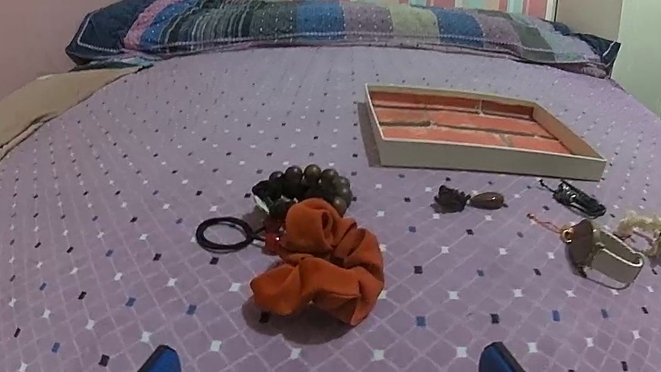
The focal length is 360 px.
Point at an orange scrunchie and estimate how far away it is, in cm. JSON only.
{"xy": [331, 268], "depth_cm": 21.5}
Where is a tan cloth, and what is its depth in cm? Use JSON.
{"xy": [39, 98], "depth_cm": 71.9}
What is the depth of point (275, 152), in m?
0.449
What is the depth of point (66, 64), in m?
1.043
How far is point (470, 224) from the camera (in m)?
0.322
